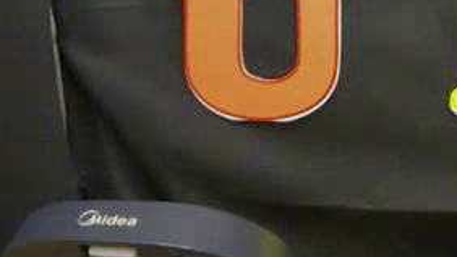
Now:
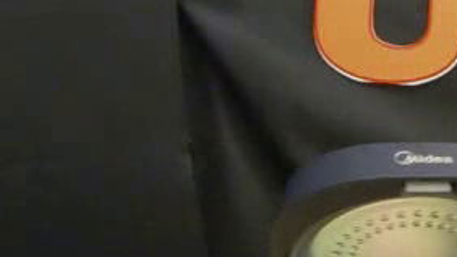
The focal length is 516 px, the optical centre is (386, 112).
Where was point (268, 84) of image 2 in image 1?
[146, 126]
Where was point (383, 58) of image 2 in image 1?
[254, 94]
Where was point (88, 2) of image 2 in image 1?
out of view
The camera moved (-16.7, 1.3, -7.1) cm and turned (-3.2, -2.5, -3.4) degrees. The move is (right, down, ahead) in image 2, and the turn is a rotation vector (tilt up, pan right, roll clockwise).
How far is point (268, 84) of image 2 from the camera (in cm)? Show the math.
Match in image 1: (146, 126)
Lens distortion: too large to triangulate
Depth by eye ≈ 93.2 cm
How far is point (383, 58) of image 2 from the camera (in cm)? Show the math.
Match in image 1: (254, 94)
Lens distortion: too large to triangulate
Depth by eye ≈ 90.3 cm
